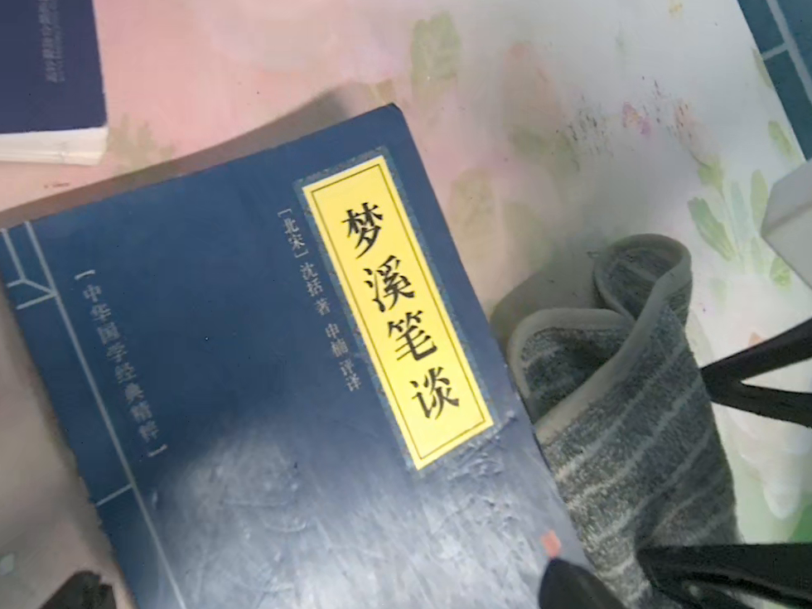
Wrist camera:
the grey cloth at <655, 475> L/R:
right
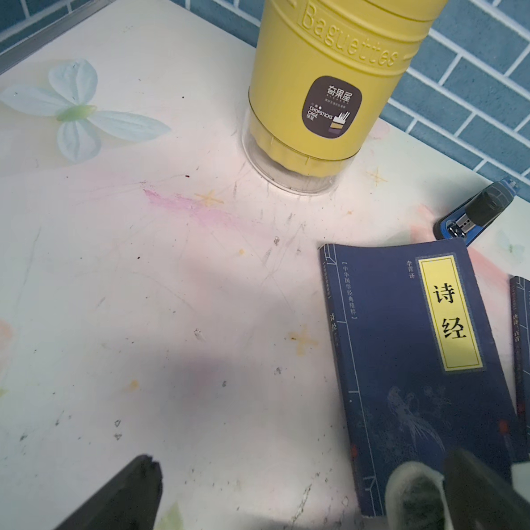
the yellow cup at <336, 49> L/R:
right
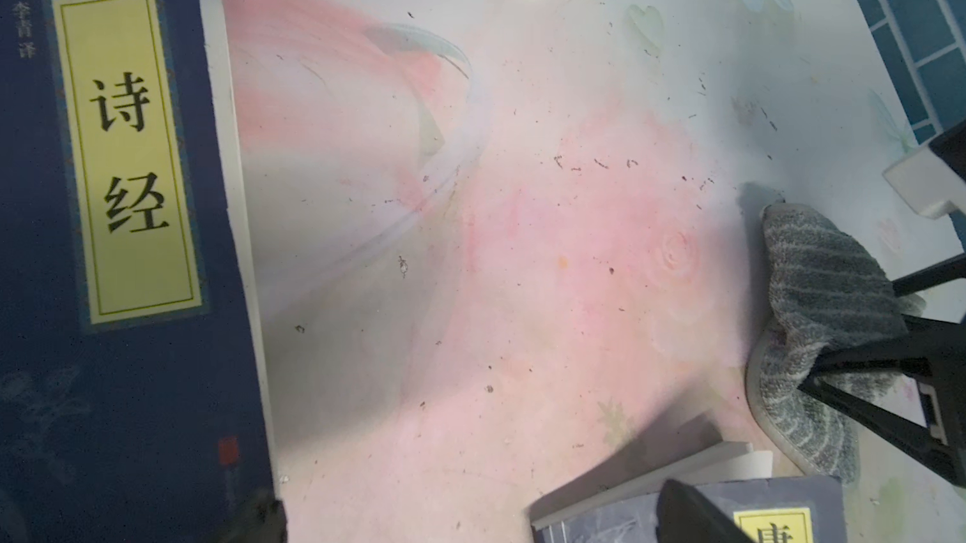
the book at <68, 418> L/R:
left
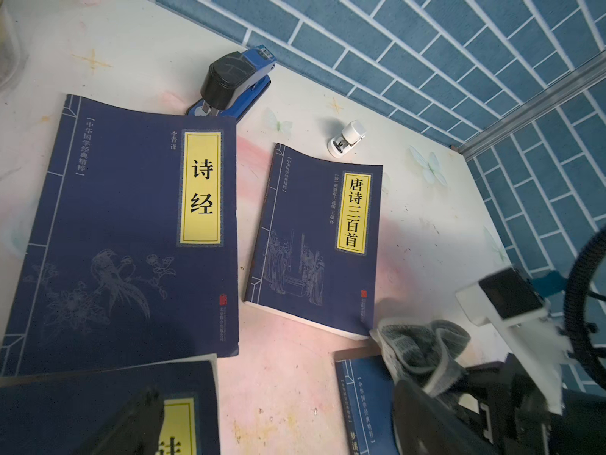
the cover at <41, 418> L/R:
left
